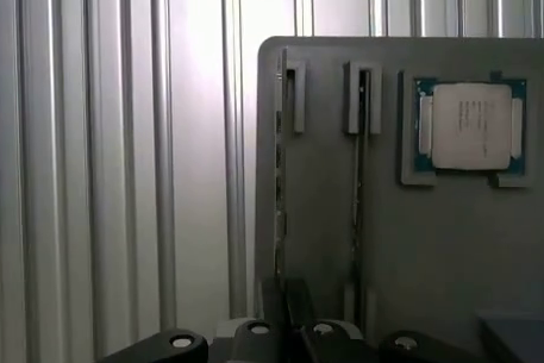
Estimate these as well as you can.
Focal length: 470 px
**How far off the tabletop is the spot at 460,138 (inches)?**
0.9

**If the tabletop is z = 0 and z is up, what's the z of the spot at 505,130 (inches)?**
0.9

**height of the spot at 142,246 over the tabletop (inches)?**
0.0

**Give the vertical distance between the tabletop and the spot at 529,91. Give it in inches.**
0.8

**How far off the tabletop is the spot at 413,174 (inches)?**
0.7

